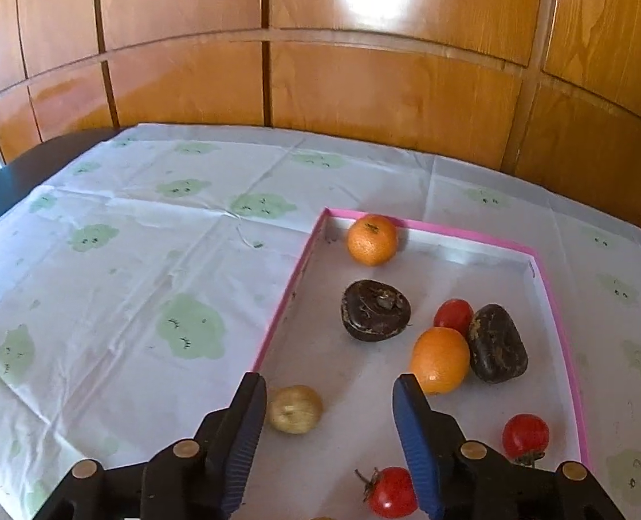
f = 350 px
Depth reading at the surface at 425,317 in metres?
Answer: 0.239 m.
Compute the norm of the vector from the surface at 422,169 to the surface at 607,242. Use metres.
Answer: 0.268 m.
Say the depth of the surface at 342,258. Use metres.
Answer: 0.283 m.
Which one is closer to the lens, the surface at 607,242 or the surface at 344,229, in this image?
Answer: The surface at 344,229.
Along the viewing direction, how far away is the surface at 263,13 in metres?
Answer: 0.429 m.
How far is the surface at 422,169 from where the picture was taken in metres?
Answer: 0.424 m.
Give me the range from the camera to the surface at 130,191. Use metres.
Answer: 0.381 m.
